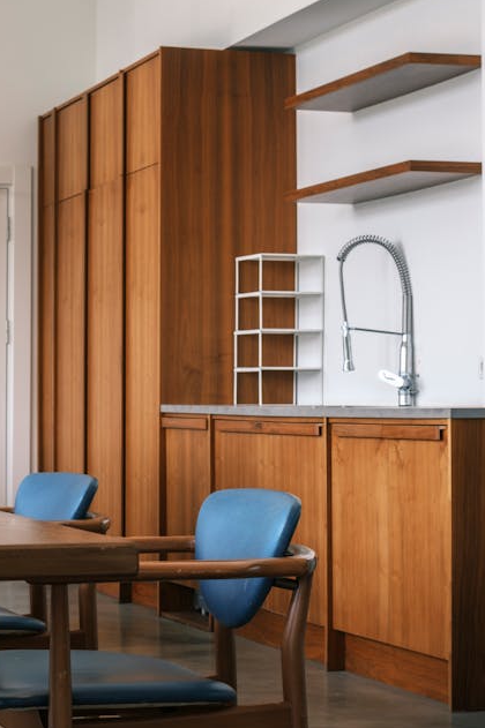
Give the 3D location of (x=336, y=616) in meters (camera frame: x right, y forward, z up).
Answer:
(0.34, 5.38, -0.92)

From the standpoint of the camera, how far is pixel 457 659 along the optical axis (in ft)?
15.3

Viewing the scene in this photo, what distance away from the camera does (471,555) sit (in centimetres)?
469

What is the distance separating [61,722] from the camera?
2432 mm

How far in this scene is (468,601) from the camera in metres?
4.68

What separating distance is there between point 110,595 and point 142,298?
1.62 m

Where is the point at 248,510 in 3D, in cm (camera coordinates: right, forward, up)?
(1, 292, -29)

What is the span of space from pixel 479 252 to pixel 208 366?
6.06 feet

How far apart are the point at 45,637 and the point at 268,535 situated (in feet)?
2.96

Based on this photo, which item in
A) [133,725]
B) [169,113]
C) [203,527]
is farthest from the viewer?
[169,113]

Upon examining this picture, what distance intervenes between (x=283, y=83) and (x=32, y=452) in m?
3.14

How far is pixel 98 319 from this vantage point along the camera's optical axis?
7.97 meters

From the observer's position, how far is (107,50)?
9145 millimetres

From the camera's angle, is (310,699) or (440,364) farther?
(440,364)

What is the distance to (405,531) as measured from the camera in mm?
4912

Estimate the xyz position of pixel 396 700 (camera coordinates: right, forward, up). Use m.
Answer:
(0.50, 4.83, -1.10)

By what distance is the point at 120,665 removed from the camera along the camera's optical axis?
2.82m

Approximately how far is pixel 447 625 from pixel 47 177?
5.13 m

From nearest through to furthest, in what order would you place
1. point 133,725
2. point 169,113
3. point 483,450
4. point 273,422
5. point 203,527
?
point 133,725, point 203,527, point 483,450, point 273,422, point 169,113

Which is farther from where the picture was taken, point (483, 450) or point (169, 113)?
point (169, 113)

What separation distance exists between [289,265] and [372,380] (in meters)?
0.93

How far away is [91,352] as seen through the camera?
26.5 feet

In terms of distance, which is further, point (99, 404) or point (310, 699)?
point (99, 404)
